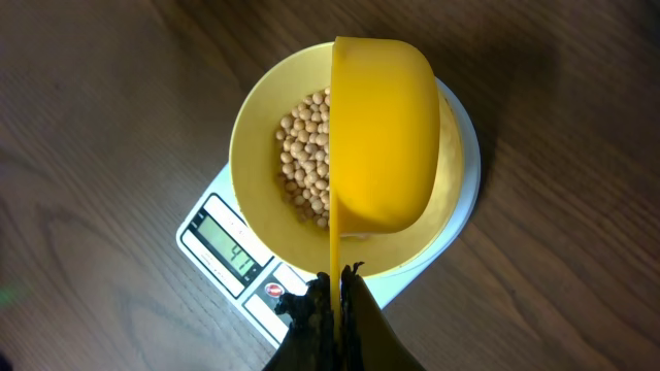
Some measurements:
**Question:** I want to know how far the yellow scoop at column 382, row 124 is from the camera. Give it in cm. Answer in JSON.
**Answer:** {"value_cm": 9.7}

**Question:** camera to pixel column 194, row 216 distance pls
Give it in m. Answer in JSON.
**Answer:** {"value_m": 0.258}

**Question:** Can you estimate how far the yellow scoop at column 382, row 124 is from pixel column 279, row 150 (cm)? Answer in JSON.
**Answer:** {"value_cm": 11.9}

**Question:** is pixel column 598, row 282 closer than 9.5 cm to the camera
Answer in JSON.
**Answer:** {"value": false}

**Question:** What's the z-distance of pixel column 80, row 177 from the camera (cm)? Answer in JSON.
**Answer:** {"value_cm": 30.1}

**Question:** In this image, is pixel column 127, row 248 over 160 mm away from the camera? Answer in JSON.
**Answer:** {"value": true}

